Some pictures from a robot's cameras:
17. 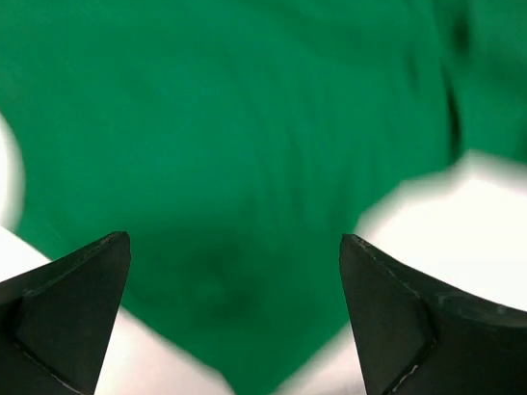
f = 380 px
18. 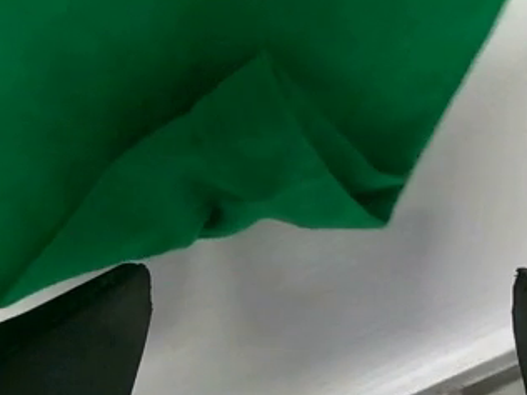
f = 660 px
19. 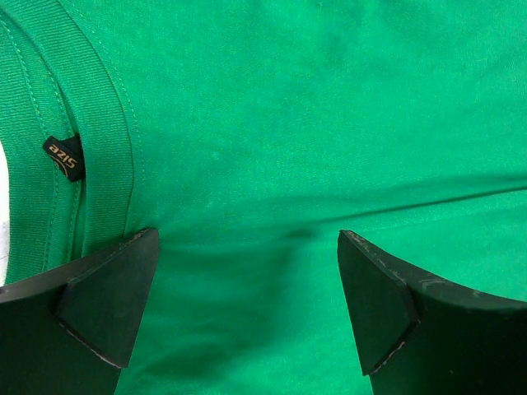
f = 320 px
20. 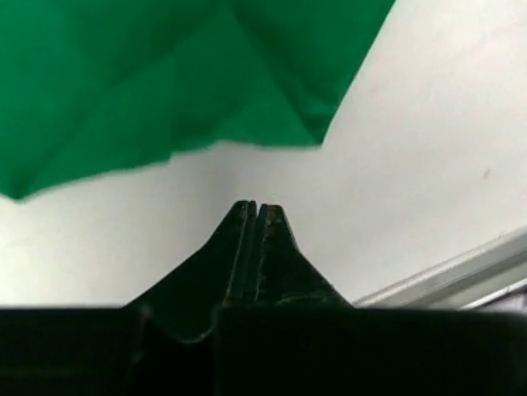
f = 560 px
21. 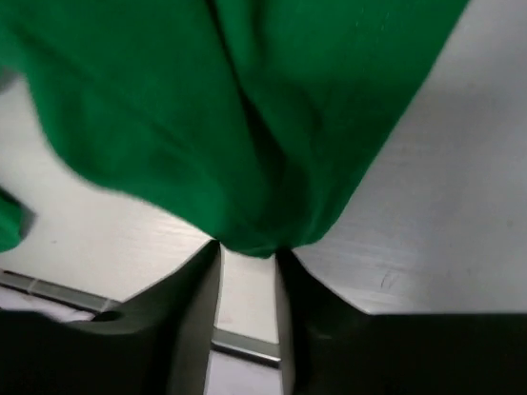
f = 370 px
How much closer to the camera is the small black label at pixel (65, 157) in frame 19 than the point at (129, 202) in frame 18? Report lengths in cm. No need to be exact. 4 centimeters
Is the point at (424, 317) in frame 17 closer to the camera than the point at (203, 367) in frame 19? Yes
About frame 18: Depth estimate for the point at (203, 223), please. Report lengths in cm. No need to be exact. 17 centimeters
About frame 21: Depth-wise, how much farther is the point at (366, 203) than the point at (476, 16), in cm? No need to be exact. 5 centimeters
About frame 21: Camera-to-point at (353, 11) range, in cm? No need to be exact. 9 centimeters
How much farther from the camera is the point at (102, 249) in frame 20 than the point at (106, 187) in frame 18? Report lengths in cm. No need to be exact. 4 centimeters
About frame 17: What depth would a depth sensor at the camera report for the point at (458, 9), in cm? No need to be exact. 30 centimeters
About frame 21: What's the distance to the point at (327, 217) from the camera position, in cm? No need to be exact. 13 centimeters
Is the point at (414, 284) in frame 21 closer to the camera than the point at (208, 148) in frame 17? Yes
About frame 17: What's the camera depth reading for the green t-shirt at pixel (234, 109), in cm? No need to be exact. 28 centimeters
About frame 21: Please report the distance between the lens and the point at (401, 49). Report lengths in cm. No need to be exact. 9 centimeters
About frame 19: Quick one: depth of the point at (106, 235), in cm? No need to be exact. 13 centimeters
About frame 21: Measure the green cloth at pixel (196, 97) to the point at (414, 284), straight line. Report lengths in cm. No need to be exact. 11 centimeters
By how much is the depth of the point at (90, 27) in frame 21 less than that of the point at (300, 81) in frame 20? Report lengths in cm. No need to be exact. 9 centimeters
